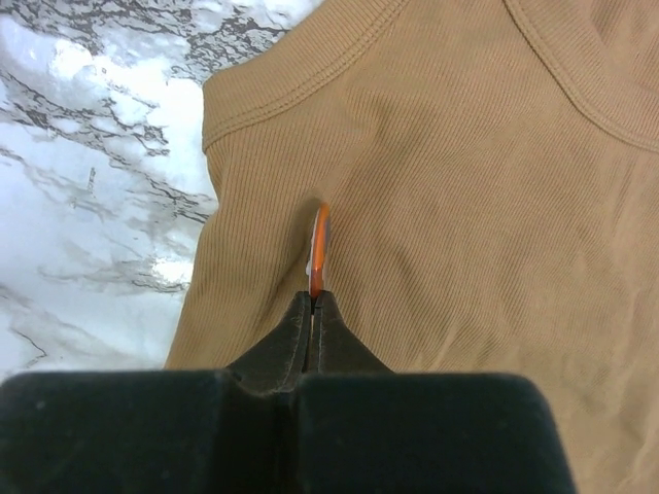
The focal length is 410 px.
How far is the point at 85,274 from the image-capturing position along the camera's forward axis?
16.7 centimetres

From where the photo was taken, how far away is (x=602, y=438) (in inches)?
8.61

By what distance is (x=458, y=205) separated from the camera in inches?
6.72

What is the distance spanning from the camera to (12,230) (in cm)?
15.8

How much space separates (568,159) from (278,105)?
0.416 ft

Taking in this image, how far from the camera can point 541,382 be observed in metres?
0.20

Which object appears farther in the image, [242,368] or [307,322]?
[307,322]

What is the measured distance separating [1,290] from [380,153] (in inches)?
6.47

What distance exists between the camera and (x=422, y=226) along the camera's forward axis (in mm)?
169

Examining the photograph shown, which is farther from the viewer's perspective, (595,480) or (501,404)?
(595,480)

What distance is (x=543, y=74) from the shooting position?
16.2cm

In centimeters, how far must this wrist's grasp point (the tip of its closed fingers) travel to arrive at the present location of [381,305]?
3.7

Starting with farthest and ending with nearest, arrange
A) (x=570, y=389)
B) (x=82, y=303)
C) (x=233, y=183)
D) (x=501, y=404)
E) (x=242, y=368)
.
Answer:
1. (x=570, y=389)
2. (x=82, y=303)
3. (x=233, y=183)
4. (x=242, y=368)
5. (x=501, y=404)

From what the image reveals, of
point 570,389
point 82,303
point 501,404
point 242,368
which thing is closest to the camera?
point 501,404

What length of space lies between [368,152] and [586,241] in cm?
11.2

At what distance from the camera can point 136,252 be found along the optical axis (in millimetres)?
167

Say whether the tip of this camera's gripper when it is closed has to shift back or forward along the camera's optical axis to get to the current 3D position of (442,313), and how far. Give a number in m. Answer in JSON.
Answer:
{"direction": "forward", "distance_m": 0.031}

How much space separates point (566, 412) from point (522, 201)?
12.0 centimetres

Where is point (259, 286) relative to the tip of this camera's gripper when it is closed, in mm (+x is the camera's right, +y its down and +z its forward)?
(-22, -5, 9)

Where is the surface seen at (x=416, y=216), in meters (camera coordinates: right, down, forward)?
(0.035, -0.013, 0.168)

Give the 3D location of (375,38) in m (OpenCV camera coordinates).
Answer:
(0.016, -0.080, 0.152)

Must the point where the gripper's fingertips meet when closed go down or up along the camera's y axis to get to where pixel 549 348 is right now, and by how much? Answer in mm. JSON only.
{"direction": "down", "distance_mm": 29}

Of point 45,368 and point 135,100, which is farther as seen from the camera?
point 45,368

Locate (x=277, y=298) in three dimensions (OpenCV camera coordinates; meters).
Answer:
(-0.022, 0.020, 0.163)

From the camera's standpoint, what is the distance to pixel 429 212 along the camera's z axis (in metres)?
0.17

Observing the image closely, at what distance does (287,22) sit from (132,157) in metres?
0.08

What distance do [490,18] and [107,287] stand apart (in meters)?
0.19
